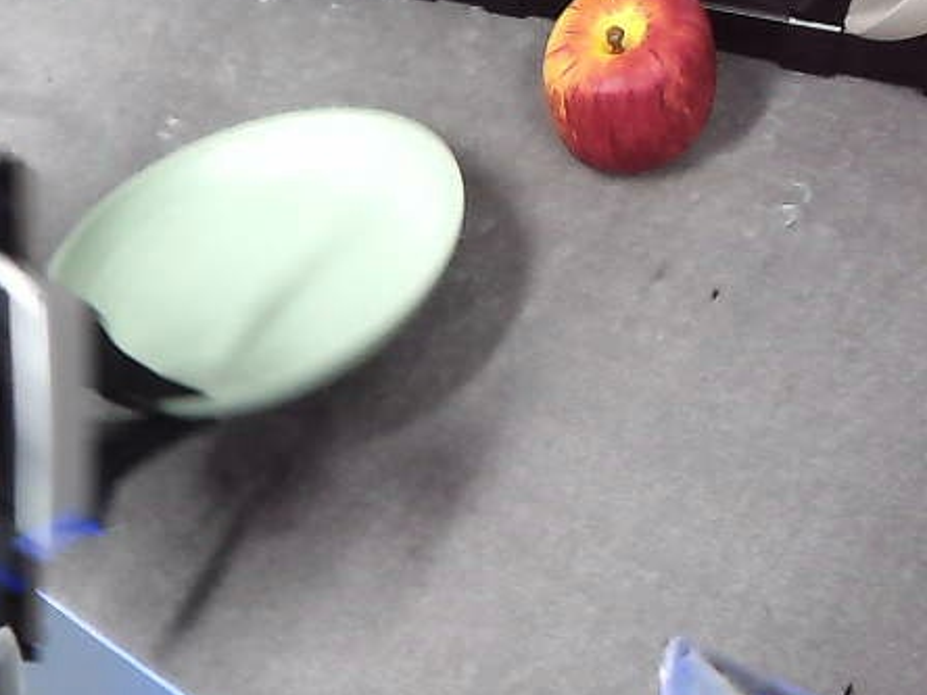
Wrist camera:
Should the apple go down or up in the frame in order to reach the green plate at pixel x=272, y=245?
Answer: down
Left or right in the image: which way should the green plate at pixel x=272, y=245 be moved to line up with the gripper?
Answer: right
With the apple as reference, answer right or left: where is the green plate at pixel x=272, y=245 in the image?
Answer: left
